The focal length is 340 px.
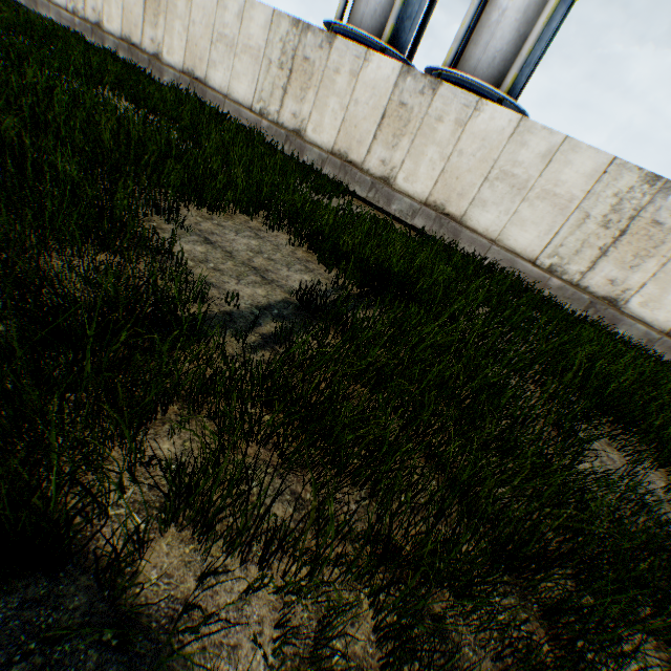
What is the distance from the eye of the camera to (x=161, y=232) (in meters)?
4.07

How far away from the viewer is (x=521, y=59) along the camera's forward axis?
12859 millimetres

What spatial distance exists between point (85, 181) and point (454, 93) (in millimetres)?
9726

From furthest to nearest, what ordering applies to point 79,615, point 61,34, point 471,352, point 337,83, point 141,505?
point 61,34, point 337,83, point 471,352, point 141,505, point 79,615

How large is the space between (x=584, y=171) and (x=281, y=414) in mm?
10160

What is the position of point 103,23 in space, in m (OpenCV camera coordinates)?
(-9.80, -13.16, 14.16)

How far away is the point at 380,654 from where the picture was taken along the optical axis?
1.61 meters

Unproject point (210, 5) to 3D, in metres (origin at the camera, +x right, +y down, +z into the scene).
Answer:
(-4.38, -11.53, 11.73)

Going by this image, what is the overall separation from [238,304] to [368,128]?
9734 millimetres

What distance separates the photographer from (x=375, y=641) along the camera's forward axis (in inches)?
62.6

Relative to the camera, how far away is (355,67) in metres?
10.2

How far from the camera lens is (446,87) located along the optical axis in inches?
366

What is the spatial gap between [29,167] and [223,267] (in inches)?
77.9

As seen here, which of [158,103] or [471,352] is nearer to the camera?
[471,352]

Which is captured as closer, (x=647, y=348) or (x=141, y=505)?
(x=141, y=505)

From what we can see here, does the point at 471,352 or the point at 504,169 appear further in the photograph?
the point at 504,169

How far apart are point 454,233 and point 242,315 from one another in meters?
8.82

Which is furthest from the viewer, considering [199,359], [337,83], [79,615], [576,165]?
[337,83]

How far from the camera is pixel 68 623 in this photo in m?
1.29

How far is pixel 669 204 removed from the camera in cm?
798

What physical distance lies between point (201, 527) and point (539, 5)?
19.0m

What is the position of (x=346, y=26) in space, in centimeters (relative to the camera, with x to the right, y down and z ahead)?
(48, -1337, 1453)

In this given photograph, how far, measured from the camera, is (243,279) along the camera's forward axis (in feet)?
13.0
